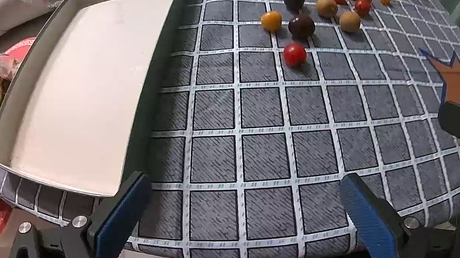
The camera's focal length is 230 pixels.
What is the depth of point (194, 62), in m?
0.21
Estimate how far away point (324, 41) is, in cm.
22.8
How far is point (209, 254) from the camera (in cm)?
13.0
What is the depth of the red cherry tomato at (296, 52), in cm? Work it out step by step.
Physical span ≈ 2.1 cm
Edge pixels: (284, 59), (305, 49)
Span in the image = √((305 − 284)² + (59 − 49)²) = 23 px
Distance from the camera = focal length × physical span ÷ span in the image = 230 × 2.1 ÷ 23 = 21.0 cm
